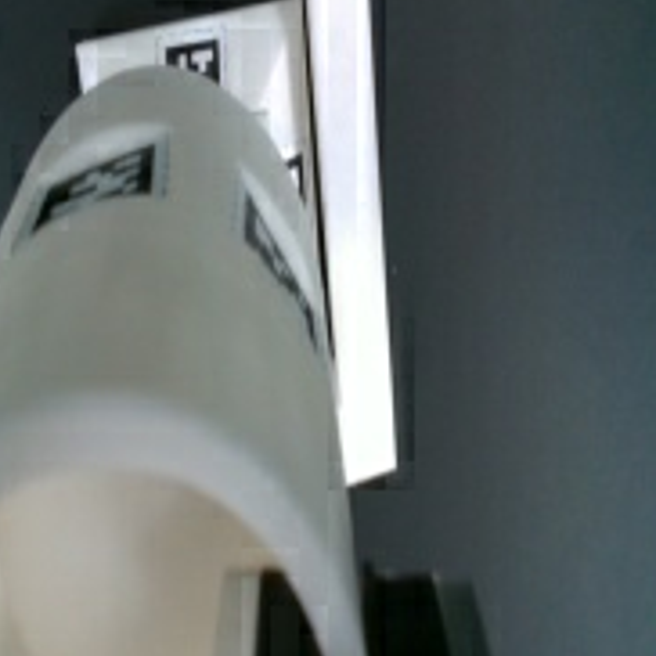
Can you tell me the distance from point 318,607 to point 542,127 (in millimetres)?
207

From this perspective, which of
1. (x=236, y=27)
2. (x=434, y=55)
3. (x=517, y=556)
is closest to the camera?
(x=236, y=27)

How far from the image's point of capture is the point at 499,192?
0.25 meters

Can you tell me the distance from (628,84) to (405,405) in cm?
12.0

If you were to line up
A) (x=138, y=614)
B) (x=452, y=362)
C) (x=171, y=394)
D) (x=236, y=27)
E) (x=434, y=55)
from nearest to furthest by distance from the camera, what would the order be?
(x=171, y=394)
(x=138, y=614)
(x=236, y=27)
(x=434, y=55)
(x=452, y=362)

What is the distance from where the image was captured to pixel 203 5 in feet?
0.72

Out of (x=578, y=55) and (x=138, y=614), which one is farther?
(x=578, y=55)

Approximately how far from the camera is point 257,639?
0.08m

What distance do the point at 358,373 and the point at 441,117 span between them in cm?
7.1

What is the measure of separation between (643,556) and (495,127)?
0.480 feet

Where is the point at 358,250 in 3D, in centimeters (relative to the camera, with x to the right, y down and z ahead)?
(1.1, -1.6, 21.3)

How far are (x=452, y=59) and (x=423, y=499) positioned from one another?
11.3 centimetres

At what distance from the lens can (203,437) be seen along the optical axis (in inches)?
2.41

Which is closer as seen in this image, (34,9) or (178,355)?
(178,355)

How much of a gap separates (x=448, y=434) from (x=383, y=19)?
4.29 inches

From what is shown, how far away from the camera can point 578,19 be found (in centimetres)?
23.6

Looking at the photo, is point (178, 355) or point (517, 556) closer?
point (178, 355)

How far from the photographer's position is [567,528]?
0.28 m

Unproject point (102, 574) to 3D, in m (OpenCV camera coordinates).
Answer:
(-0.046, 0.028, 0.114)

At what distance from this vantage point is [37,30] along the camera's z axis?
0.709 ft

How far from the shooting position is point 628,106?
245 millimetres

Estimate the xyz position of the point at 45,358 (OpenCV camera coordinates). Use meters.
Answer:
(-0.031, 0.002, 0.062)

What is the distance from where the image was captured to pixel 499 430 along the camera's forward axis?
0.27m
